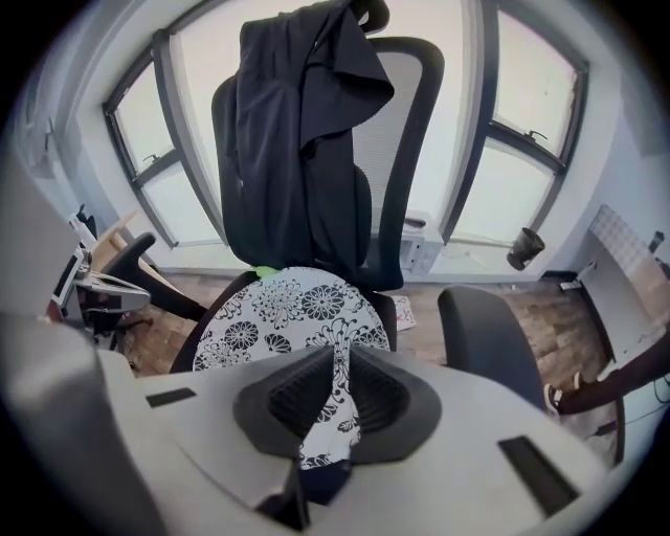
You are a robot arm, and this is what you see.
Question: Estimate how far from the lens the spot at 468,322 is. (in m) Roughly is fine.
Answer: It's 0.09m away.

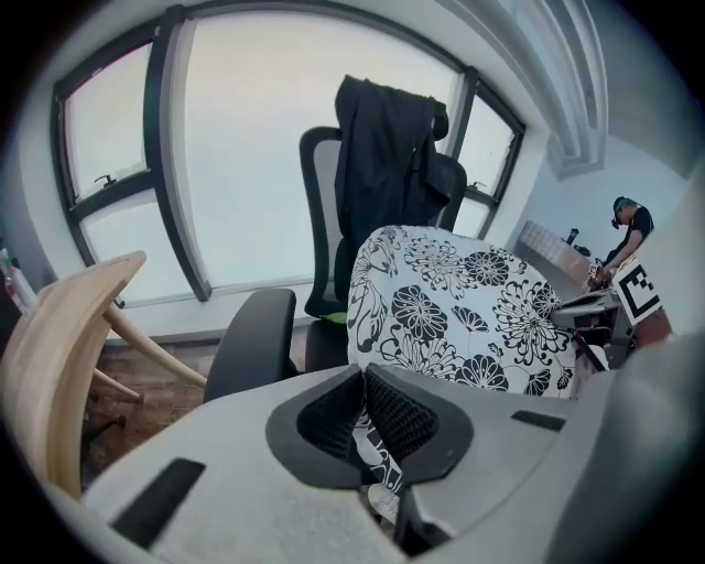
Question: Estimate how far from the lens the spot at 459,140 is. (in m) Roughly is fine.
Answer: It's 0.75m away.

